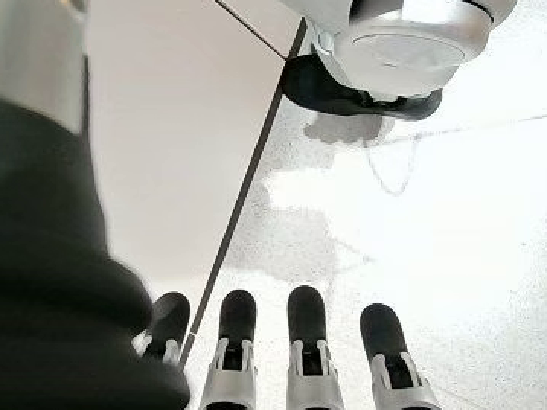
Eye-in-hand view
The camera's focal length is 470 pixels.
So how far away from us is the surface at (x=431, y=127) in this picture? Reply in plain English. About 572 mm from the camera.
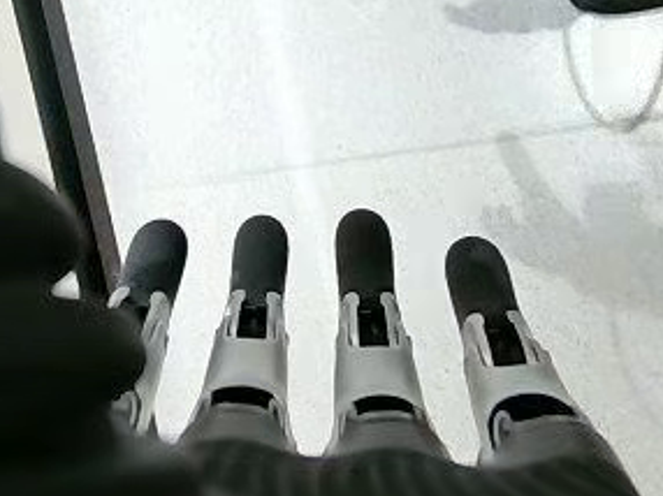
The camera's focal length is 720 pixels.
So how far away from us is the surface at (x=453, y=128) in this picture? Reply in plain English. About 637 mm from the camera.
